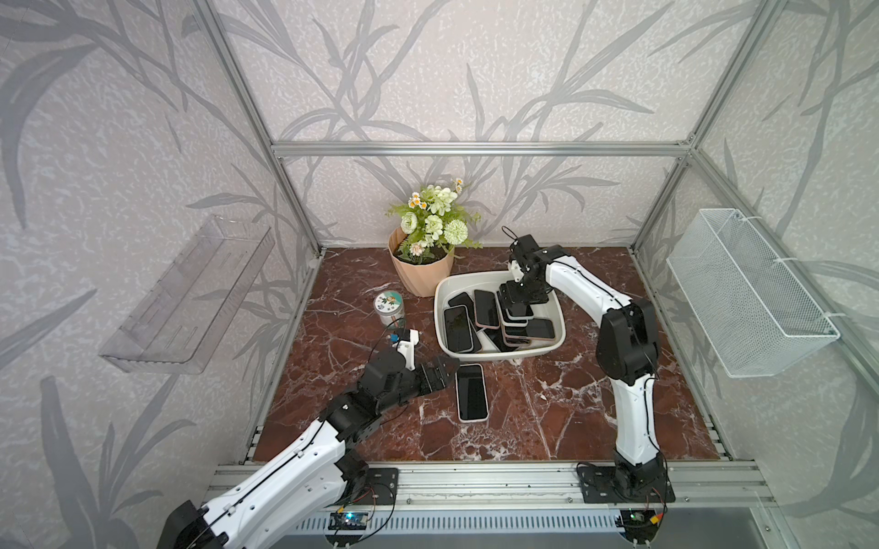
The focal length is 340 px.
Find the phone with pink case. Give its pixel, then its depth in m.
(476, 409), 0.840 m
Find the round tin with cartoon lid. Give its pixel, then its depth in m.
(389, 305), 0.965 m
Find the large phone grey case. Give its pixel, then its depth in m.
(458, 337), 0.974 m
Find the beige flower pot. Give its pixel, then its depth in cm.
(417, 280), 99.1 cm
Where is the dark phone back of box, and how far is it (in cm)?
(463, 298), 107.5 cm
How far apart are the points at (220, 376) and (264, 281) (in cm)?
28.2
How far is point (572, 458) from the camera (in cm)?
79.2
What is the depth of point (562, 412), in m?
0.859
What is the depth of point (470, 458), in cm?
79.1
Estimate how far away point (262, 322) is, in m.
0.957
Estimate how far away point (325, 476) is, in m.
0.615
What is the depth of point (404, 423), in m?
0.841
